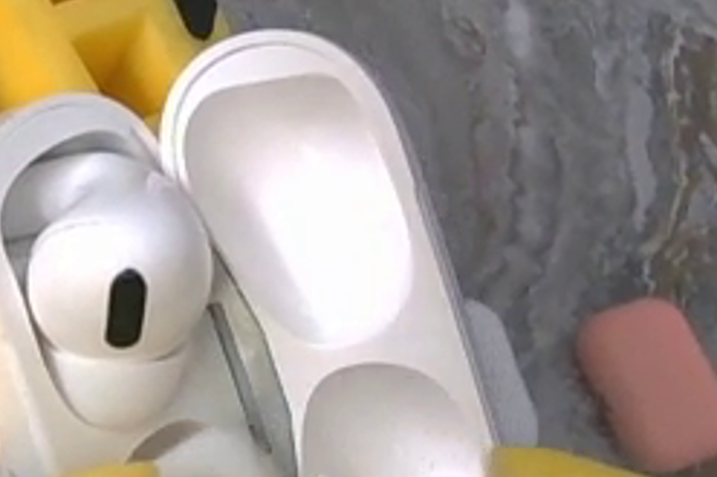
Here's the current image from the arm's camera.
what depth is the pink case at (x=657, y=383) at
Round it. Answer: approx. 40 cm
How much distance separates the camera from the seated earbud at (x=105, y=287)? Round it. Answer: approx. 9 cm
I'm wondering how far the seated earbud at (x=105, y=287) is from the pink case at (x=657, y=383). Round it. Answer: approx. 35 cm
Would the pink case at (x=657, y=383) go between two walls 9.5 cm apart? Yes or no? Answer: yes
